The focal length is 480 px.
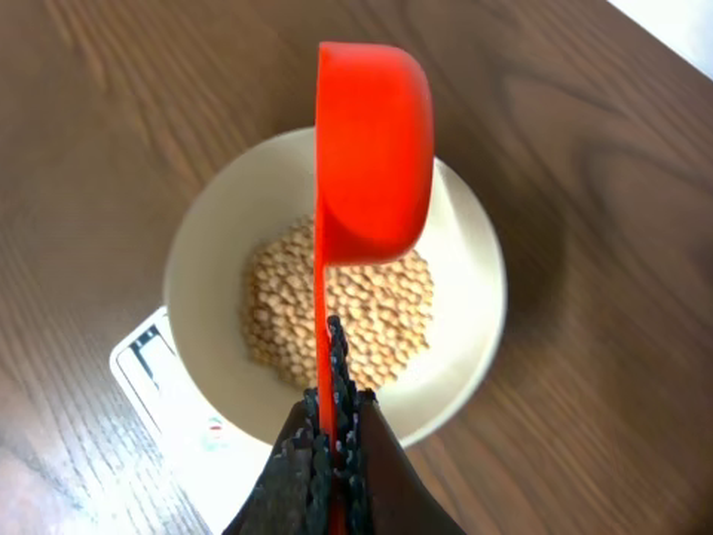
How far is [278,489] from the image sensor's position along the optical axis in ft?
0.219

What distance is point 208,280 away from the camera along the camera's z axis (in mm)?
272

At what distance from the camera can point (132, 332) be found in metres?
0.337

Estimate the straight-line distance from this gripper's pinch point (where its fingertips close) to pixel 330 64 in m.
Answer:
0.086

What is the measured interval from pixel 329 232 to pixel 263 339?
0.621 feet

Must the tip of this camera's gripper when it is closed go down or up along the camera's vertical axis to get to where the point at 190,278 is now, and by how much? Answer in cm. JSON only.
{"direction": "up", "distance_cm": 2.8}

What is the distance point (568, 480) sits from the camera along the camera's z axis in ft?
1.000

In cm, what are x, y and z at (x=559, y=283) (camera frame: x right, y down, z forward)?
(13.6, 1.0, 33.5)

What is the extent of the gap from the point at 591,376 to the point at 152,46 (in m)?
0.424

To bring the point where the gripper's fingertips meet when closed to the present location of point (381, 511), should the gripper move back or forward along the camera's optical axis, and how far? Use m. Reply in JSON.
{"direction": "back", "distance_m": 0.036}

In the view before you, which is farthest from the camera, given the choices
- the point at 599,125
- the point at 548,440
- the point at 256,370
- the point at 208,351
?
the point at 599,125

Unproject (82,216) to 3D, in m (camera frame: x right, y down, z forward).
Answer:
(-0.215, -0.040, 0.362)

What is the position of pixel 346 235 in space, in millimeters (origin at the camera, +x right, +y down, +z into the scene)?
(-2, -8, 114)

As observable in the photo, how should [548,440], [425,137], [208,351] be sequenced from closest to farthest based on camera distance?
[425,137]
[208,351]
[548,440]

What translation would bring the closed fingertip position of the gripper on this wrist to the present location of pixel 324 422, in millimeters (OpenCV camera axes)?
(2, -8, -12)

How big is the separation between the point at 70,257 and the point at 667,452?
0.429 metres

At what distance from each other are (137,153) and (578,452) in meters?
0.380

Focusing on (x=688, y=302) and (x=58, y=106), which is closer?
(x=688, y=302)

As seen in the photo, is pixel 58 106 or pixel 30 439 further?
pixel 58 106

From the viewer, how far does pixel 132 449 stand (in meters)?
0.318

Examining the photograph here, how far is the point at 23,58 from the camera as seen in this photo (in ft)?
1.318

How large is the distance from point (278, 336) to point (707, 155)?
32.3cm

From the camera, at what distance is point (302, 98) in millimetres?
379

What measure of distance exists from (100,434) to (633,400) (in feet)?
1.157

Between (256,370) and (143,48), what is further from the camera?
(143,48)

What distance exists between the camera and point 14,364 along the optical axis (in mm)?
335

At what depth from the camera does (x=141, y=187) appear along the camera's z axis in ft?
1.199
